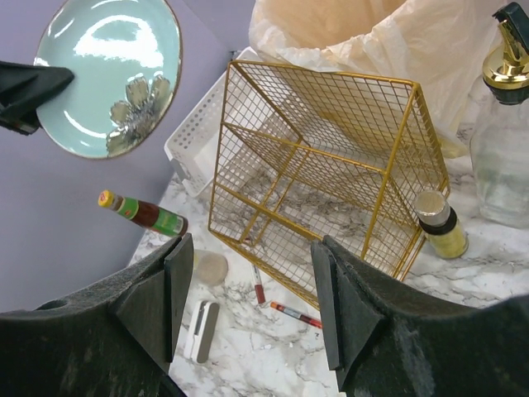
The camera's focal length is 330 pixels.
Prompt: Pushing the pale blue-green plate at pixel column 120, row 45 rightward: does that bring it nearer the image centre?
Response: yes

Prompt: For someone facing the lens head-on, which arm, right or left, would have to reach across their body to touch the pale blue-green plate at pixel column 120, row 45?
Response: left

